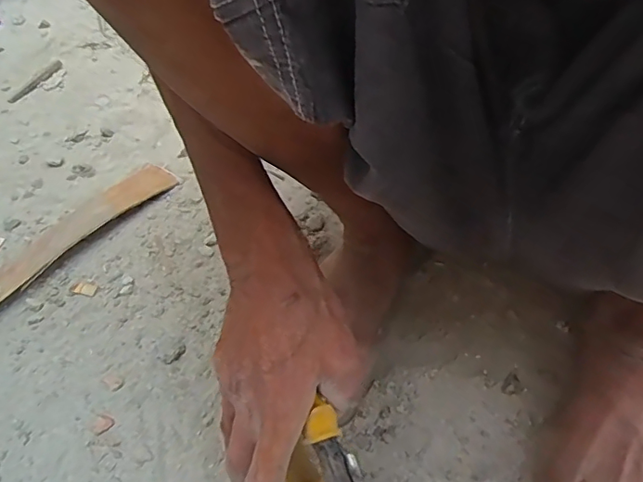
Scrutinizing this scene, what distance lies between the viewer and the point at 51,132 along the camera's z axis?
687 mm

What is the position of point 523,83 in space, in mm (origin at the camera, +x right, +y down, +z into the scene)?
(103, -81, 274)

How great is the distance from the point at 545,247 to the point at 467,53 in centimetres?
17.1

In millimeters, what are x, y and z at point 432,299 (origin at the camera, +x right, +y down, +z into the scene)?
(102, 55, 489)

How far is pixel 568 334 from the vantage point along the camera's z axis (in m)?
0.47

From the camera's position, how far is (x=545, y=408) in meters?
0.42

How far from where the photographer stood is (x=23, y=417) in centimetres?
41.6

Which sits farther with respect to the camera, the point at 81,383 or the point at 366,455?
the point at 81,383

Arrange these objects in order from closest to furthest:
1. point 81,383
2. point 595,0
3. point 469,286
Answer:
point 595,0, point 81,383, point 469,286

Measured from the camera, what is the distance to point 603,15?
0.25 m

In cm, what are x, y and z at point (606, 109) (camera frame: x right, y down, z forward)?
(12.7, -5.9, 24.4)

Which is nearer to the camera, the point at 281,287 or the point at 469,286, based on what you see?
the point at 281,287

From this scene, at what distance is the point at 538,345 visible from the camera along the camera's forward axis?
461 millimetres

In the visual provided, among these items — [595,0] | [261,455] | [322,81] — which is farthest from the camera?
[261,455]

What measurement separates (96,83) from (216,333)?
1.659 ft

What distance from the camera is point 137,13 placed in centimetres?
18.5

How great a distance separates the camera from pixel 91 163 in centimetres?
64.0

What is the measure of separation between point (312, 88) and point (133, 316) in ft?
1.13

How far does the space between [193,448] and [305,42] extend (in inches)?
12.76

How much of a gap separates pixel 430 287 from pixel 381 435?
5.92 inches

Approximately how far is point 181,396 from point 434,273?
26.0 centimetres

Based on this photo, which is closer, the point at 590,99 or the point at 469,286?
the point at 590,99

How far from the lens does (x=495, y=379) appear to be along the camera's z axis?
0.44 meters
